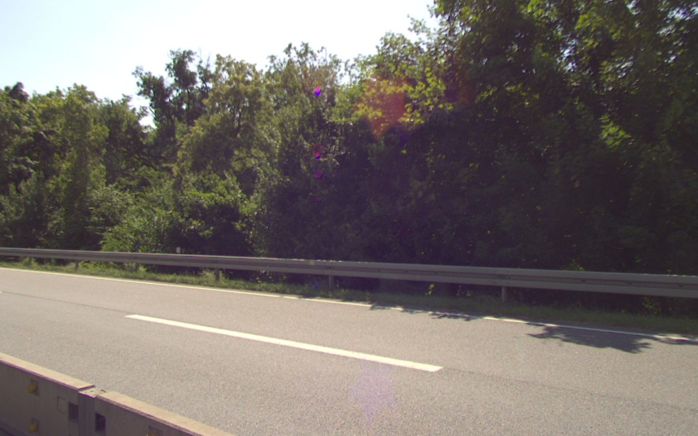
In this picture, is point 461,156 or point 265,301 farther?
point 461,156

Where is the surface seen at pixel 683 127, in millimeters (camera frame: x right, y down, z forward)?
(5900, -1563, 10630)

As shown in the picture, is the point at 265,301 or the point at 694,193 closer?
the point at 694,193

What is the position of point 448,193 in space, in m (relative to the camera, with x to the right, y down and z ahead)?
(2.29, -0.56, 13.55)

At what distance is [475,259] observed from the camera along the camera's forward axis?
13477mm

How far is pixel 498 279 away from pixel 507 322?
129cm

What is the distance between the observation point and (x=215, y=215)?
19556 millimetres

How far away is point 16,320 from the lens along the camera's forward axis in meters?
9.28

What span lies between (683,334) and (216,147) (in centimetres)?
1948

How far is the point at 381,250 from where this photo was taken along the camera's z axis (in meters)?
14.0

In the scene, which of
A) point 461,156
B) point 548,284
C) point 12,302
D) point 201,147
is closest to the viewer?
point 548,284

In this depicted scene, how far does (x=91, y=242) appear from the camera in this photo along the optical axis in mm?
28412

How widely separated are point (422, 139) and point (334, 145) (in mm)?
3343

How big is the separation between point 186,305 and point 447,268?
19.2ft

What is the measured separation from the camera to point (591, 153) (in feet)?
36.1

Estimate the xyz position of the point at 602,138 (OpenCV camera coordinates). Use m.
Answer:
(4.42, -1.35, 10.43)

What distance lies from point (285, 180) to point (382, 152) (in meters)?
3.38

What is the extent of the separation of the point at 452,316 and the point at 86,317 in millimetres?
6224

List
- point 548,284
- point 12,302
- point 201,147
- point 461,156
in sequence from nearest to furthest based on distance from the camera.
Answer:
point 548,284 → point 12,302 → point 461,156 → point 201,147

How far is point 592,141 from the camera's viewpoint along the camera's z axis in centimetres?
1195

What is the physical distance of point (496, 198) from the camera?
14.2m

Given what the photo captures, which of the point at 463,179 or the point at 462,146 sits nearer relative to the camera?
the point at 463,179

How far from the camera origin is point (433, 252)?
43.8ft
